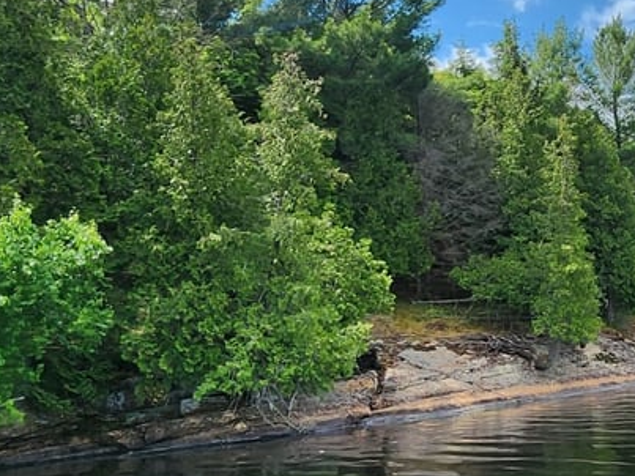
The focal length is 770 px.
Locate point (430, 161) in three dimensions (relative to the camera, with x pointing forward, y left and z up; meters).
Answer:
(41.73, -6.37, 4.13)

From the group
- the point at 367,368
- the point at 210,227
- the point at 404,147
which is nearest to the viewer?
the point at 210,227

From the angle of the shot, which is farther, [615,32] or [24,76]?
[615,32]

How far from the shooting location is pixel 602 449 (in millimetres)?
15509

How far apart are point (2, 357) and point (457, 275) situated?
22975 millimetres

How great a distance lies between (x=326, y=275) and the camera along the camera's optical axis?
2548 cm

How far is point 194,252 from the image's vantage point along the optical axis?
25.3 metres

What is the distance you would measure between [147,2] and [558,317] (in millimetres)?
21045

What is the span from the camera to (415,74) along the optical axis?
41078 mm

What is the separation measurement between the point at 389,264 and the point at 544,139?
12.2m

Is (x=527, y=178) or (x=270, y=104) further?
(x=527, y=178)

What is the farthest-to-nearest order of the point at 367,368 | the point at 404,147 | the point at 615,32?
the point at 615,32, the point at 404,147, the point at 367,368

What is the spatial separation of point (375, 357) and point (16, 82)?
47.6 feet

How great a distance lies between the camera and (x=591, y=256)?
38.9 meters

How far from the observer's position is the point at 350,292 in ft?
89.8

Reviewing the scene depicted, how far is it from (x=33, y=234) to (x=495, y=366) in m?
19.3

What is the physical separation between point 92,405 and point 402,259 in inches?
650

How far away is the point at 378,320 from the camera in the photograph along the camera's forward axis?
3442 centimetres

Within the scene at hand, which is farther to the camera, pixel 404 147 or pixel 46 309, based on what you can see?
pixel 404 147

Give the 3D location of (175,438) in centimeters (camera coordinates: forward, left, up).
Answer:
(2453, 375, -594)

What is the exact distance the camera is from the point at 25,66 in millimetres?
27084

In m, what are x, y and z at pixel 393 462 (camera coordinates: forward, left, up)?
(17.00, -1.76, -4.95)

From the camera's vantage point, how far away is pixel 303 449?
68.7ft
